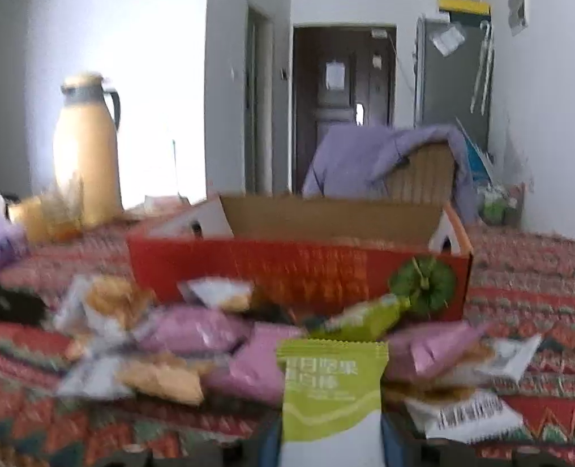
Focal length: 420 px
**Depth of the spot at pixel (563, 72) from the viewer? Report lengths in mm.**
1366 mm.

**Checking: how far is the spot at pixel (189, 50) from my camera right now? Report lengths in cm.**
279.8 cm.

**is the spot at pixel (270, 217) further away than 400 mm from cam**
Yes.

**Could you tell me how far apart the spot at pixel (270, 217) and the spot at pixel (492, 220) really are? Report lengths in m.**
1.666 m.

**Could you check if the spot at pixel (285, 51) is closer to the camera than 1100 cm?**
Yes.

